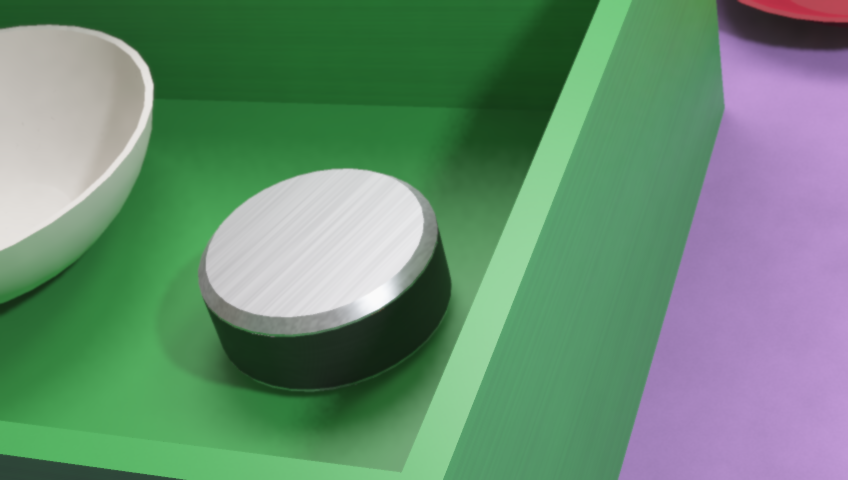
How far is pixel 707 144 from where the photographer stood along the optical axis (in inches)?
21.53

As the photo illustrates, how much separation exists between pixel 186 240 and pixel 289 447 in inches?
5.03

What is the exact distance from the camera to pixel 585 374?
40.2 cm

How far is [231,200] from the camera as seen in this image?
0.59 meters

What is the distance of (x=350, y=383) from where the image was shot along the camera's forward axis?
1.606ft

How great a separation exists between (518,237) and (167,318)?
0.22 meters

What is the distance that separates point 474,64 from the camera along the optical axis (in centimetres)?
58.9

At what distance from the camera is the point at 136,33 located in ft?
2.09

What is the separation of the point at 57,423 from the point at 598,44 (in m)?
0.23

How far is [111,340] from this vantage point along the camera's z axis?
53.9cm

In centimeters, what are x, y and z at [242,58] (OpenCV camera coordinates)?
(-7.8, -7.8, 62.7)

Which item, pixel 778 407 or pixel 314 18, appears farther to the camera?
pixel 314 18

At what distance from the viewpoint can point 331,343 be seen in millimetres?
477

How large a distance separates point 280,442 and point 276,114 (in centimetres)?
19.3

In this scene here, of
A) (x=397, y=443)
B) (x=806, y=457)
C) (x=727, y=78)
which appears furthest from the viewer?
(x=727, y=78)

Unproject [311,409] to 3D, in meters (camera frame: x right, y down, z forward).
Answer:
(-0.038, 0.057, 0.491)

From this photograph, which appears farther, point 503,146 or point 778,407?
point 503,146

